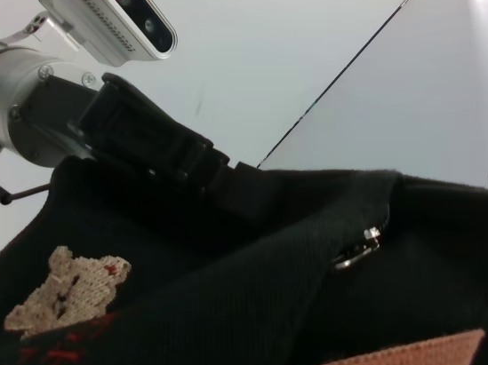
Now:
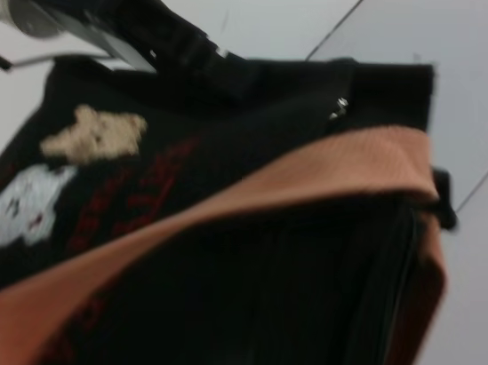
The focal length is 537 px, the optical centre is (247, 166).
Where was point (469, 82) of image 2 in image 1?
[440, 173]
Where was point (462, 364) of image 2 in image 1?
out of view
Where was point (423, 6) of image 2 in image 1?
[390, 99]
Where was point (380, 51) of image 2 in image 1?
[351, 142]
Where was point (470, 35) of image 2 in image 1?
[437, 127]
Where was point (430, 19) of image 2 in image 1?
[398, 112]
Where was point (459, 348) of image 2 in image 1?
out of view
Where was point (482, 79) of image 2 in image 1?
[452, 170]
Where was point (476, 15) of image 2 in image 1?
[442, 107]
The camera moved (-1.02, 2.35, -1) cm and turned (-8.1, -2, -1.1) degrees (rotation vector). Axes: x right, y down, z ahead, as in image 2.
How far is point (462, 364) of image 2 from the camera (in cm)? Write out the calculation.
Match in image 1: out of view, so can't triangulate
Estimated depth ≈ 50.2 cm
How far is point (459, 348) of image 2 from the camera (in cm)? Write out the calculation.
Match in image 1: out of view, so can't triangulate
Estimated depth ≈ 51.2 cm
